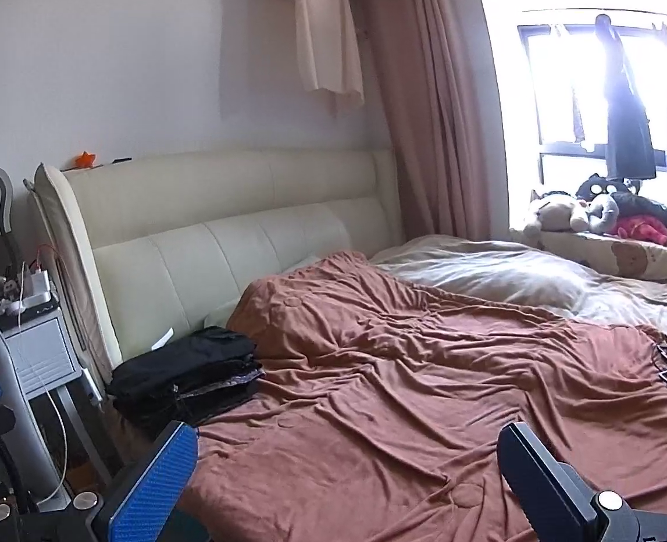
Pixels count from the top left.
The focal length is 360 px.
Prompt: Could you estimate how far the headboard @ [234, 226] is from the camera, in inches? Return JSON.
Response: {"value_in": 50.1}

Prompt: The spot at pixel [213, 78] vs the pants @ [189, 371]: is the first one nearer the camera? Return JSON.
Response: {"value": false}

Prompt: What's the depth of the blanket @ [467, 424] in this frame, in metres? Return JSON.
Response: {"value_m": 0.585}

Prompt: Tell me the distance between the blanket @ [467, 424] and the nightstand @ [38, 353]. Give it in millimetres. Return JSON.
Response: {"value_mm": 891}

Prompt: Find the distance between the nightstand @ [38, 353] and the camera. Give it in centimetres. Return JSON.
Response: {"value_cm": 57.0}

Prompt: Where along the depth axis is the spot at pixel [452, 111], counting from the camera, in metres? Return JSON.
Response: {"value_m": 1.654}

